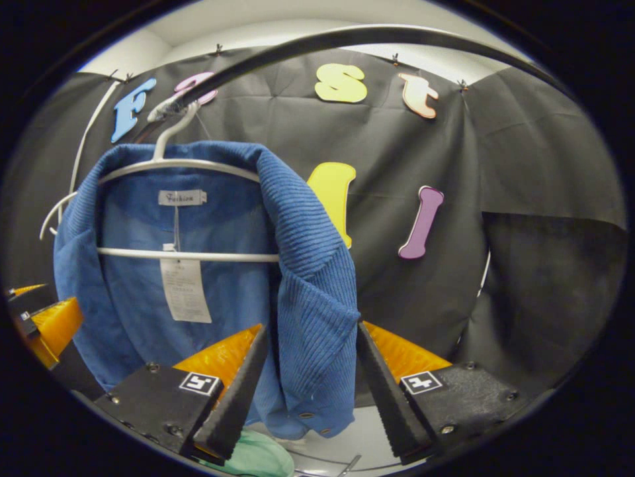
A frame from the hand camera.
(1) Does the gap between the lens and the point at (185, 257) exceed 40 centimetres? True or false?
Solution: False
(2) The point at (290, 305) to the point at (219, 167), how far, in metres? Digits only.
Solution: 0.143
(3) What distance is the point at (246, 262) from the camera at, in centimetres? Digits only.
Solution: 19.6
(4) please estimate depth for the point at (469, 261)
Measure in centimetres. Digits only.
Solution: 72.4
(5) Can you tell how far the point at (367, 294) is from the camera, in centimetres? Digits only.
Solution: 68.6
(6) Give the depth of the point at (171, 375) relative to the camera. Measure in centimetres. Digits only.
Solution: 5.4
